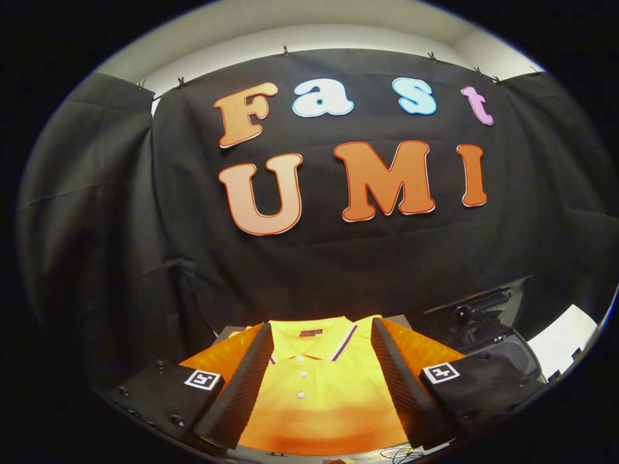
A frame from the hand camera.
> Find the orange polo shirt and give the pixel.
x=320, y=394
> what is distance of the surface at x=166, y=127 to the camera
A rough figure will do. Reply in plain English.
Its depth is about 70 cm.
